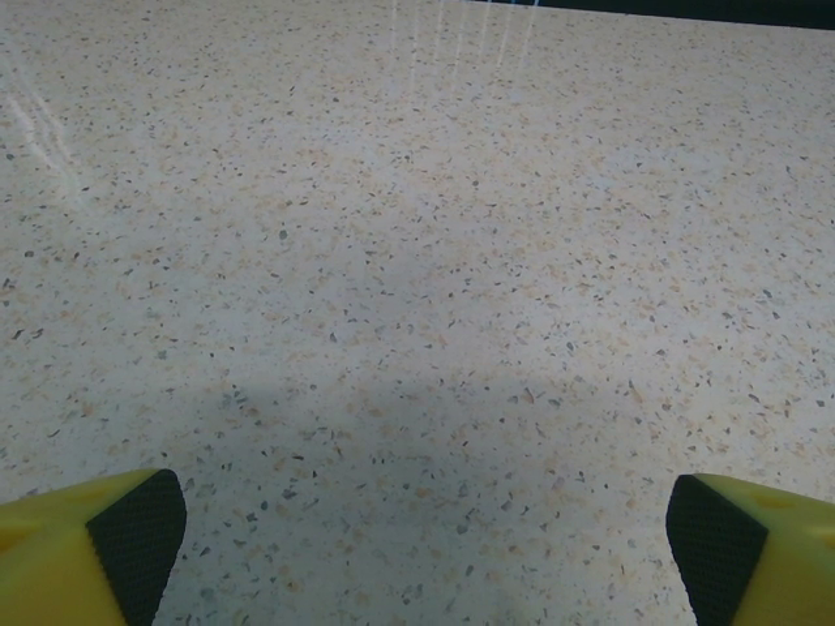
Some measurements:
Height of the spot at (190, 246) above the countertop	0.0 centimetres.
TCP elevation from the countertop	6.7 centimetres.
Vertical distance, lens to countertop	16.2 centimetres.
